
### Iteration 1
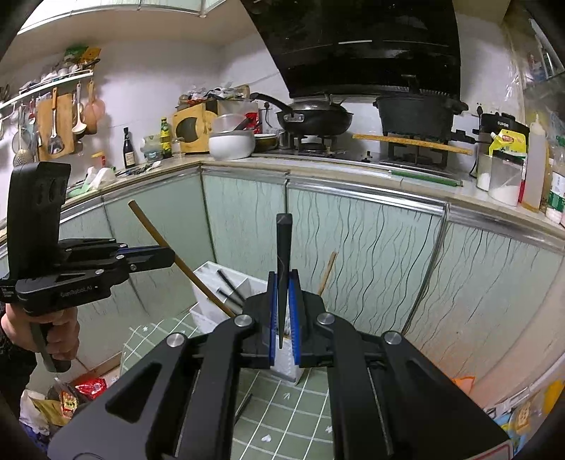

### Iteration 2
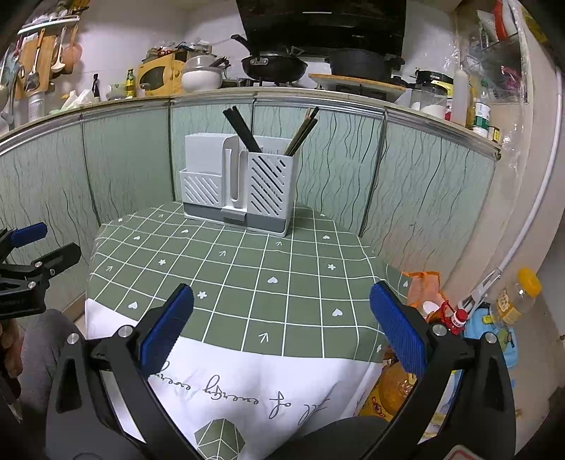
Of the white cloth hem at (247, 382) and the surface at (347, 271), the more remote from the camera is the surface at (347, 271).
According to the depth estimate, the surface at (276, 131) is 702 millimetres from the camera.
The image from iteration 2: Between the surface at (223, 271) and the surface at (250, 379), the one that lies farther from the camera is the surface at (223, 271).
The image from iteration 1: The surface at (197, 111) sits 1015 millimetres from the camera.
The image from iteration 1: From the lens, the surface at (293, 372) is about 314 millimetres away.
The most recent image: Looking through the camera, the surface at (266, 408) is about 160 millimetres away.
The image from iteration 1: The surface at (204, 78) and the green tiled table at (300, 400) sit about 1797 millimetres from each other.
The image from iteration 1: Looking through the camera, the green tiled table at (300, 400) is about 308 millimetres away.
